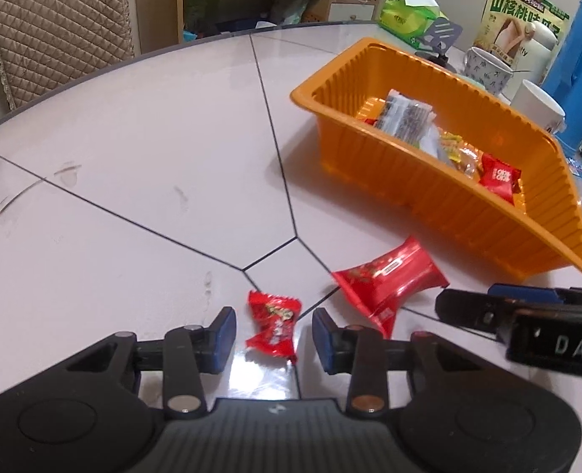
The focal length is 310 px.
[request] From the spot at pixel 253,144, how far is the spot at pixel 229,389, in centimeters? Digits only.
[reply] 19.6
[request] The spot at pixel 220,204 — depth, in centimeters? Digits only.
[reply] 22.0
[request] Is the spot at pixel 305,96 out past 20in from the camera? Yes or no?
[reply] No
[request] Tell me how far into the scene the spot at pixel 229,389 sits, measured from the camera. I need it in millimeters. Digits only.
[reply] 151
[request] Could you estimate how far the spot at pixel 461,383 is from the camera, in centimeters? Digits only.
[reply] 6.2
